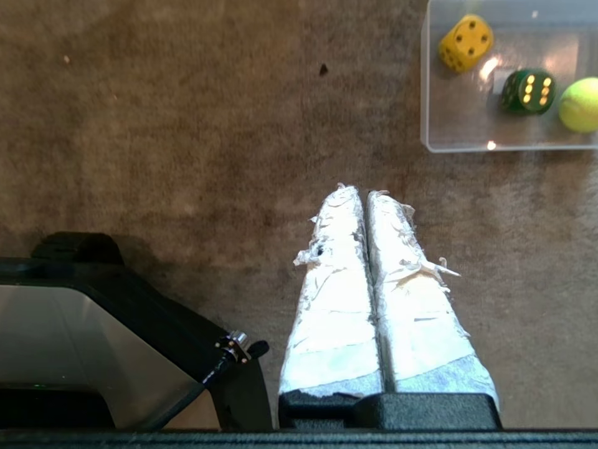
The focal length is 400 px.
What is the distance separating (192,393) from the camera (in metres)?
0.377

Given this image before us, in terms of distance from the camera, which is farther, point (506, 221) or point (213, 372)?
point (506, 221)

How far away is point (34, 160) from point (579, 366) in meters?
0.879

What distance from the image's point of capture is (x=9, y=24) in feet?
1.907

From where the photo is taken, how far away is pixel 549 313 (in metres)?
0.580

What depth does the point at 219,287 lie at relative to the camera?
0.615 metres

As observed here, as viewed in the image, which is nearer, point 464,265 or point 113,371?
point 113,371

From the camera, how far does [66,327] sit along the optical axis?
0.363 metres

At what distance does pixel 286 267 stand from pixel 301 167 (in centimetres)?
15.0

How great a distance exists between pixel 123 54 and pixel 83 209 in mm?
230

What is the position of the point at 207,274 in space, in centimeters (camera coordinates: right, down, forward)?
(-13.7, 7.5, 61.3)

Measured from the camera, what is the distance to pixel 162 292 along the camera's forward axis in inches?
24.56

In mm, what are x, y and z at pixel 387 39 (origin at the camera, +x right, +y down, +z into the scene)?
(121, -252, 540)

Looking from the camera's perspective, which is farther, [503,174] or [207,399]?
[503,174]

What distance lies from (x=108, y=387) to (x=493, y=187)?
1.731ft

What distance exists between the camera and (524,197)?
556 millimetres

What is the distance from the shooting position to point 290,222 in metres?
0.590

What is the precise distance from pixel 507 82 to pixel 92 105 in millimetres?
574

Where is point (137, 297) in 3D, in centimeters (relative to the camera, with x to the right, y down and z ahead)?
(-15.6, 7.1, 40.0)

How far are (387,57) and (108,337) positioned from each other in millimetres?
473

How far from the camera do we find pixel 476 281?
581 millimetres
